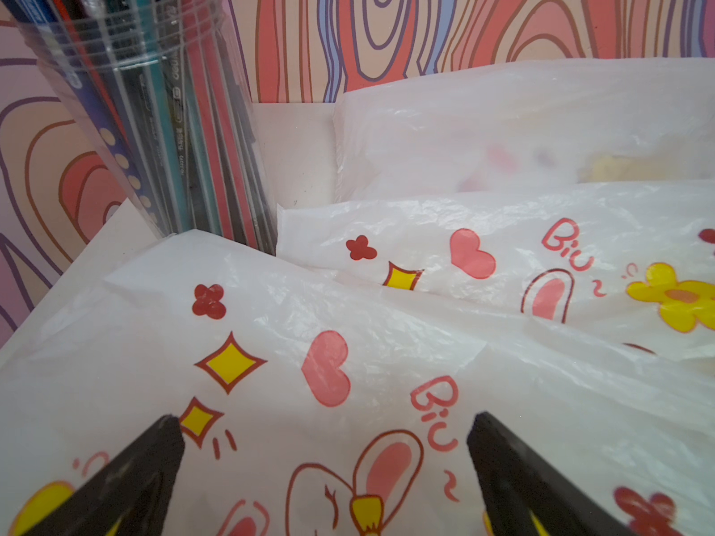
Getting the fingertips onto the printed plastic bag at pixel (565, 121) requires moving 210 millimetres to the right, 73 millimetres up and 223 millimetres forward.
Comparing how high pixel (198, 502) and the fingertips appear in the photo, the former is lower.
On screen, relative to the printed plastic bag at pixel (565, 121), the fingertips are lower.
